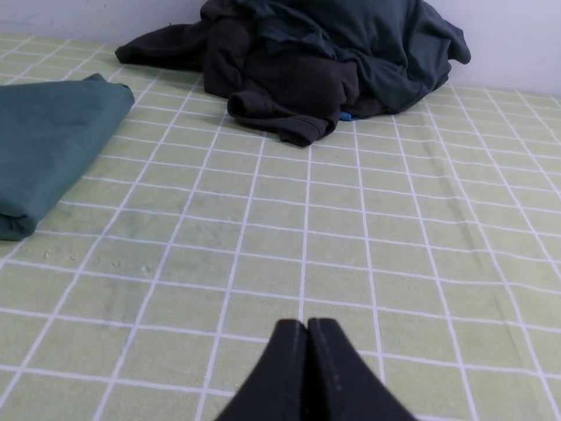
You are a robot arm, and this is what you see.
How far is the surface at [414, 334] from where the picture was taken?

Roughly 33.2 cm.

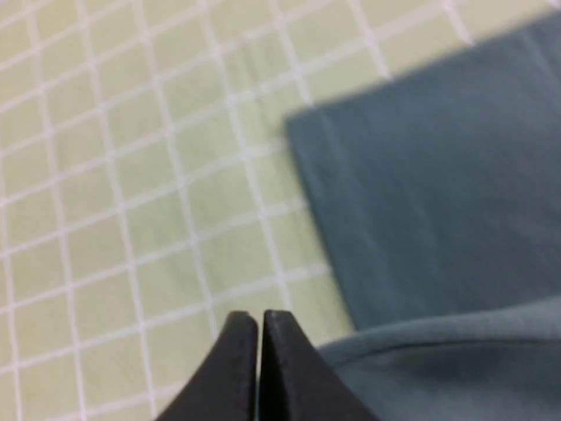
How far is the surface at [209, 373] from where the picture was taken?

Roughly 8.6 cm.

